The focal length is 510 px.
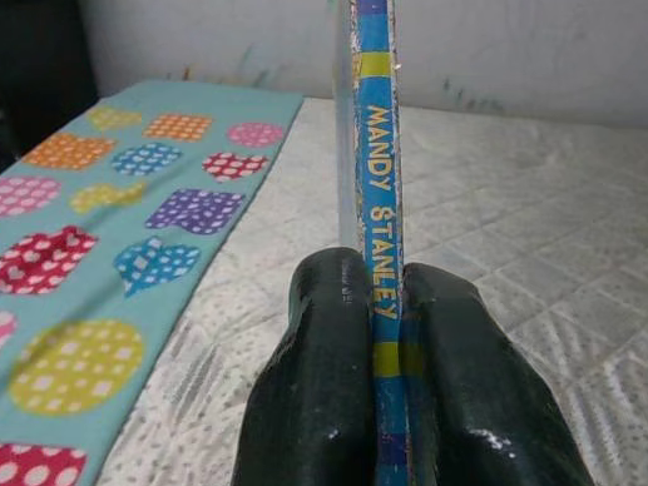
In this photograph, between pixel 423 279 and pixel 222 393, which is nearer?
pixel 423 279

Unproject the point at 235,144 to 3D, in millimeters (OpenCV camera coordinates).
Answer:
(-192, -213, 1111)

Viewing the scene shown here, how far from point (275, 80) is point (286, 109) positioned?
7.19 inches

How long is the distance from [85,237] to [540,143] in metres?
1.013

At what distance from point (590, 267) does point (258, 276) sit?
520 mm

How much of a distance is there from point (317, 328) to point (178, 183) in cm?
93.3

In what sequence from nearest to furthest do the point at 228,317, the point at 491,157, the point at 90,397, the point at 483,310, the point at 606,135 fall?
the point at 483,310 → the point at 90,397 → the point at 228,317 → the point at 491,157 → the point at 606,135

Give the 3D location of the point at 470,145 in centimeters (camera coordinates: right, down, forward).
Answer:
(34.5, -22.8, 117.8)

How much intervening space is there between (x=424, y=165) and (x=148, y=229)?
571mm

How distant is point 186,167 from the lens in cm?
101.2

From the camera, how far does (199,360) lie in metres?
0.608

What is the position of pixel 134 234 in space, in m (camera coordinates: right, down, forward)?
(-0.296, -0.013, 0.811)

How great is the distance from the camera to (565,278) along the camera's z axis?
0.758m

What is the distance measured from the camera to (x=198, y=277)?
73.4 centimetres

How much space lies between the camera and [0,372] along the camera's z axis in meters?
0.577

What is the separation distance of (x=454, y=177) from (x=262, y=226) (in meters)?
0.424

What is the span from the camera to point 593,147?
1.201 m

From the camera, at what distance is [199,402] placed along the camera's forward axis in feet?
1.832

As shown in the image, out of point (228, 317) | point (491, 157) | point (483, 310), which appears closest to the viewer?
point (483, 310)

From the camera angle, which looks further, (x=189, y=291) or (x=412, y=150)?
(x=412, y=150)

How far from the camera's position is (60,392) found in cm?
55.9

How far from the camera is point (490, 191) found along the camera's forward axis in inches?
39.03
